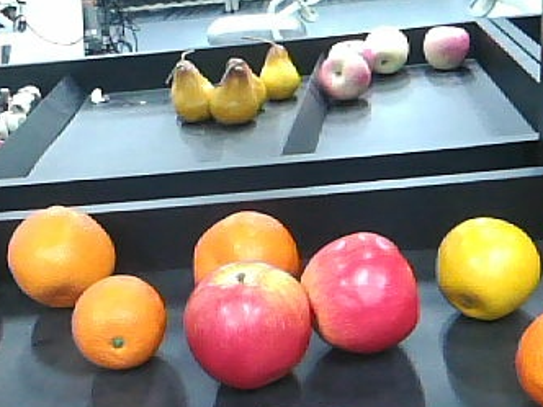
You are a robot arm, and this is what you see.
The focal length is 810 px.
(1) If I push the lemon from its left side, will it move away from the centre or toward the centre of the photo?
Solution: away from the centre
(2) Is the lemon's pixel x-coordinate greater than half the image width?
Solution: yes
